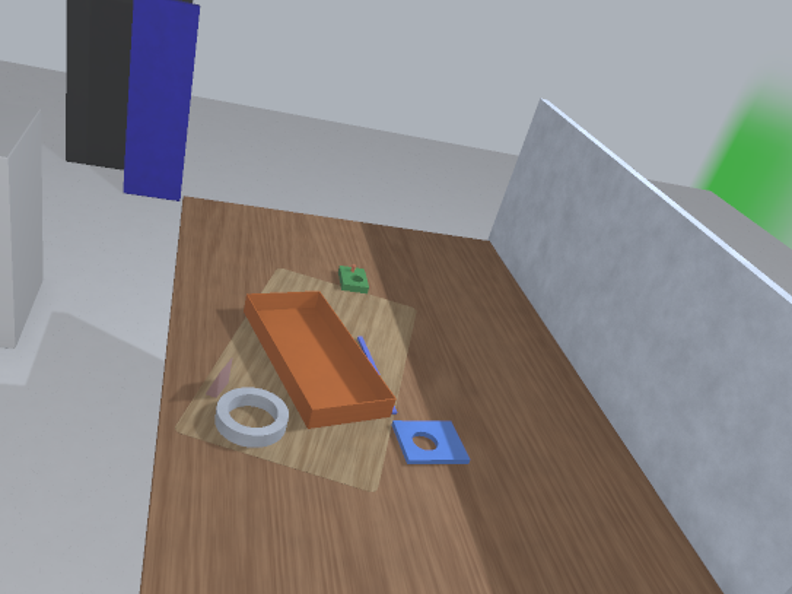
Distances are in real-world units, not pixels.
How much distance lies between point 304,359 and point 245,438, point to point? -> 25 cm
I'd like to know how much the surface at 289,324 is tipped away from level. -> 0 deg
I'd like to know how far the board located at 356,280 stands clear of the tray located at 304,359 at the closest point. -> 10 cm
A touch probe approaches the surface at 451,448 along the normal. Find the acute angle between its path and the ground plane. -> 90 deg
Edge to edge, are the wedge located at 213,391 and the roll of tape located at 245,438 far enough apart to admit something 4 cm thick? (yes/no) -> no
